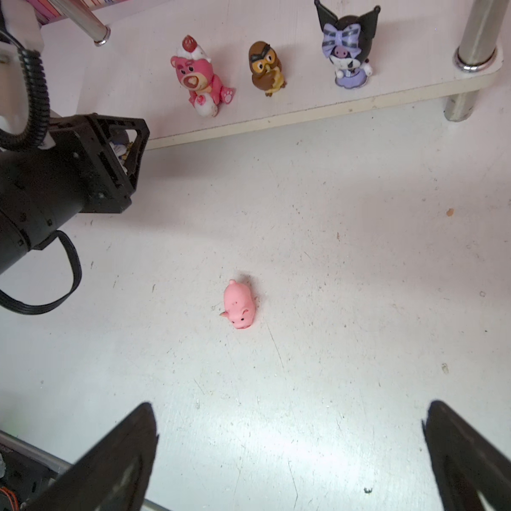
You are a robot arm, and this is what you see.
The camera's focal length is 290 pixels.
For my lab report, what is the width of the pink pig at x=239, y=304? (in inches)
1.3in or so.
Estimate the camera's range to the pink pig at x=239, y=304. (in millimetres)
It's about 309mm away.
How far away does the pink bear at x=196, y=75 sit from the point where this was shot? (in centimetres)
It's roughly 28.6cm from the lens.
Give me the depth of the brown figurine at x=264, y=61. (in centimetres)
Roughly 26.9cm.
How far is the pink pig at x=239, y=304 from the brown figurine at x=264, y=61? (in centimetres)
That's roughly 22.5cm.
